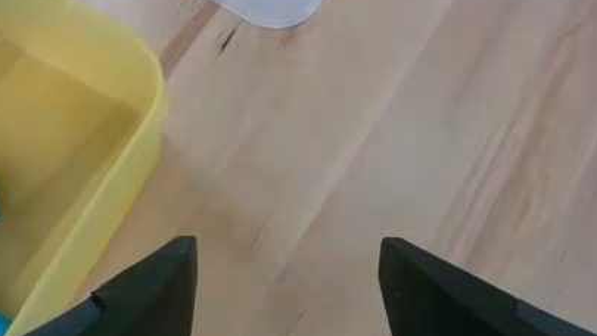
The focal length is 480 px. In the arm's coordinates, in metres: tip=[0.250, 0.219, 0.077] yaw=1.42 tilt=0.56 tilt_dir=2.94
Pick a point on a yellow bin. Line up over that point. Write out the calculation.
Yellow bin: at (0, 100)
Spot straight below the gripper: (273, 270)
Error right in the picture: about -0.115 m
Error up in the picture: about 0.072 m
Picture right, in the arm's axes = (cos(yaw), sin(yaw)) = (cos(1.42), sin(1.42)) = (0.150, 0.989)
Picture up, in the arm's axes = (-sin(yaw), cos(yaw)) = (-0.989, 0.150)
Move = error right * picture right + error up * picture up = -0.115 * (0.150, 0.989) + 0.072 * (-0.989, 0.150) = (-0.088, -0.103) m
New position = tip + move = (0.250, 0.219) + (-0.088, -0.103) = (0.162, 0.116) m
Distance to move = sqrt((-0.088)^2 + (-0.103)^2) = 0.135 m
Lined up already (within 0.02 m)? 0.135 >= 0.02, so no
